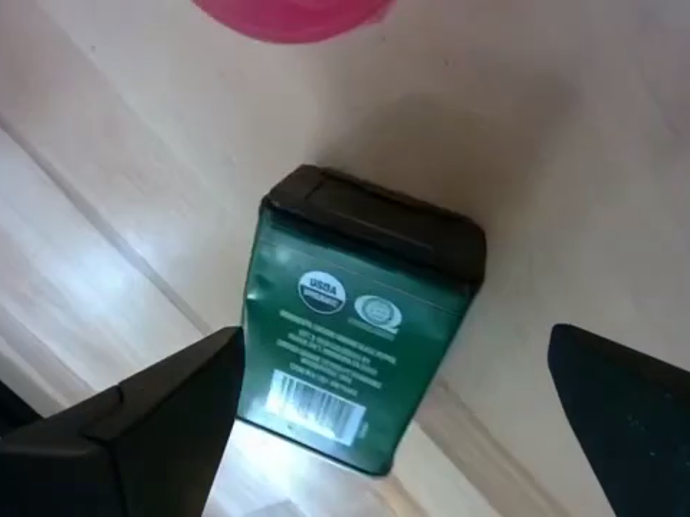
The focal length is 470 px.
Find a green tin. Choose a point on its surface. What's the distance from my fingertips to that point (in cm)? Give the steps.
Where the fingertips would meet: at (397, 344), depth ≈ 11.0 cm
Green tin: at (358, 338), depth ≈ 12.4 cm
Ahead = object depth - fingertip depth = 12.4 - 11.0 = 1.4 cm
Right of the fingertips ≈ -0.9 cm
Down from the fingertips ≈ 0.1 cm
Straight-line distance = √(ahead² + right² + down²) = √(1.4² + (-0.9)² + 0.1²) = 1.7 cm
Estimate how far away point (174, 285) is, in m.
0.175
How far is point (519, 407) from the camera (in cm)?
15.9
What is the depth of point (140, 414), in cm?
6.5
